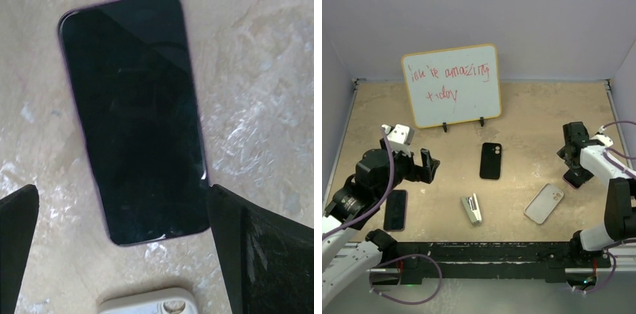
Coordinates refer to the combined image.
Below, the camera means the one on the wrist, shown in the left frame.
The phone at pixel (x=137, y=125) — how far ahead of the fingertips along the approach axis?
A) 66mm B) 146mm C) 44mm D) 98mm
C
